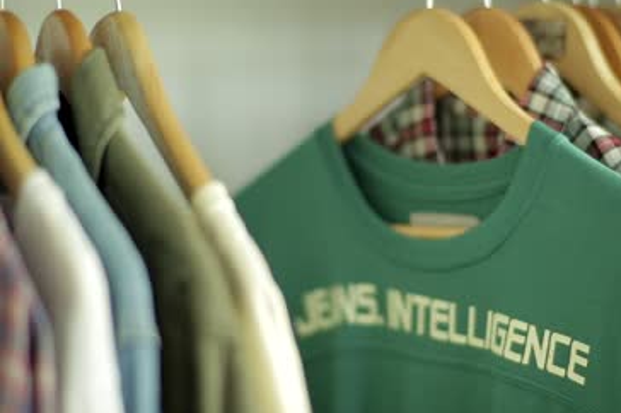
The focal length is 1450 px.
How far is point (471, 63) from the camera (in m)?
1.122
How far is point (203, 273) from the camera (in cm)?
88.8
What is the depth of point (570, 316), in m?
1.063
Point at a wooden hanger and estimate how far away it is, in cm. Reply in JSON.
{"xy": [442, 65], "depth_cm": 114.3}
